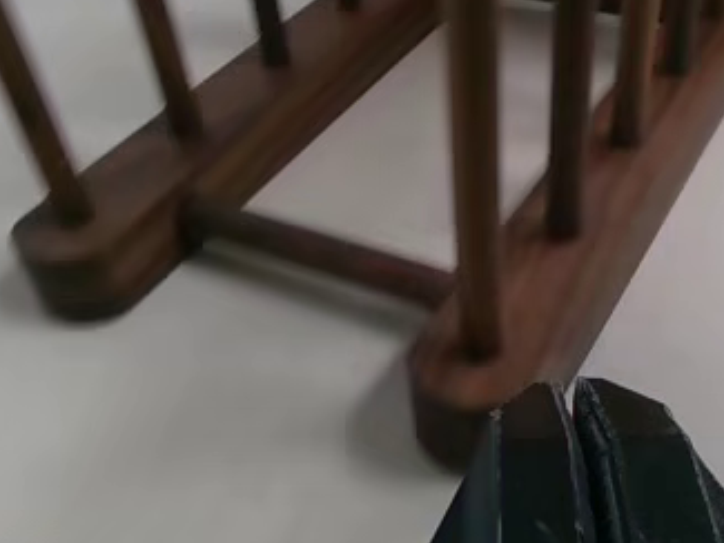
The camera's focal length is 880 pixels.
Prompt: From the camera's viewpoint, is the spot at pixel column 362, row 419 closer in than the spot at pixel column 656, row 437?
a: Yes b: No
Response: b

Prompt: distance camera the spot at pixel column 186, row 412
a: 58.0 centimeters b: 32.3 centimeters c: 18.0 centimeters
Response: c

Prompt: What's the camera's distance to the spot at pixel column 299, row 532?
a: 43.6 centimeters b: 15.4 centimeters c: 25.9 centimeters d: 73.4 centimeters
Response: b

